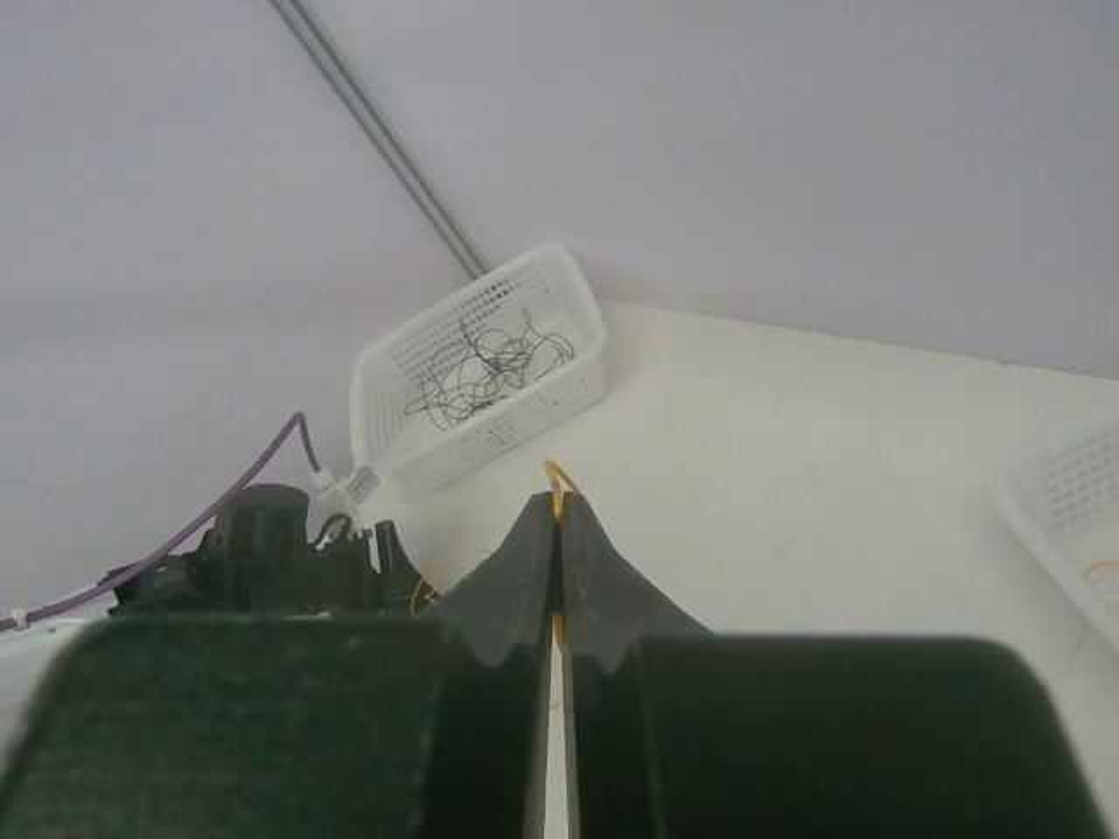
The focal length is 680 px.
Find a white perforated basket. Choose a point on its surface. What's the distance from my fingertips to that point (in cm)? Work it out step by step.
Where the fingertips would meet: pixel (556, 504), depth: about 14.9 cm
White perforated basket: pixel (394, 441), depth: about 95.9 cm
Ahead = object depth - fingertip depth = 95.9 - 14.9 = 81.0 cm
Right of the fingertips: about -23.6 cm
Down from the fingertips: about 0.6 cm
Straight-line distance = sqrt(ahead^2 + right^2 + down^2) = sqrt(81.0^2 + (-23.6)^2 + 0.6^2) = 84.4 cm
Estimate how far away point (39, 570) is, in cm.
78.1
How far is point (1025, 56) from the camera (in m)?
0.447
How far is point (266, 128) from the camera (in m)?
0.843
